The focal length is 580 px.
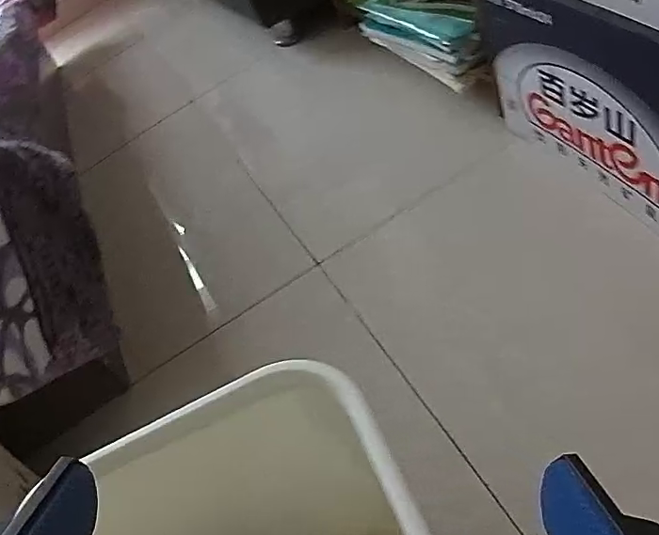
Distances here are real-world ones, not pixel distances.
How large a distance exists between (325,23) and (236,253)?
0.631 m

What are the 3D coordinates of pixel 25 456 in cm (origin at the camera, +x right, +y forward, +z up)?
(-38.9, 64.1, -23.6)

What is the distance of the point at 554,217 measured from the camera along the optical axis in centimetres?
63.8

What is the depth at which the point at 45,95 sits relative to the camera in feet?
2.641

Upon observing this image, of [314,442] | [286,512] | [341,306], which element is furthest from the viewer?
[341,306]

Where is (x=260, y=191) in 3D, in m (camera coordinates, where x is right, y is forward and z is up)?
(-0.102, 0.850, 0.113)

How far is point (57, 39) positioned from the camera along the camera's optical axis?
1990mm

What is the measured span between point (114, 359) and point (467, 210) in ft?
1.543

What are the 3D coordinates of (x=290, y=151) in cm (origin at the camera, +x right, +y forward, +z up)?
(-6.0, 89.2, 18.0)

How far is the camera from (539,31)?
1.837 ft

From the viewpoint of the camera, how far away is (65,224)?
531mm

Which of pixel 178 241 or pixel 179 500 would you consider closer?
pixel 179 500

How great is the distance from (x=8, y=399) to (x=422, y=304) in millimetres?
431

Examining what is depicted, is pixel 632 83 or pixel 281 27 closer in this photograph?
pixel 632 83

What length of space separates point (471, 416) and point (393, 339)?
12.6 centimetres

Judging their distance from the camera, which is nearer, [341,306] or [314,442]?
[314,442]

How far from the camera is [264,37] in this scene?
1.219 meters

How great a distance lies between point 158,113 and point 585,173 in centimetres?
86.0

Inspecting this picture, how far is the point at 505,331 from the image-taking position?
568mm

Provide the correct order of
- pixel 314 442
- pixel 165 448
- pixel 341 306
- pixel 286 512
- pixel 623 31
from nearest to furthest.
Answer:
pixel 165 448, pixel 314 442, pixel 286 512, pixel 623 31, pixel 341 306

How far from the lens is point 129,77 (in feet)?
4.493

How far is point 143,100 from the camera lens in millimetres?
1232

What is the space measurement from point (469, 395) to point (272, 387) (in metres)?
0.299
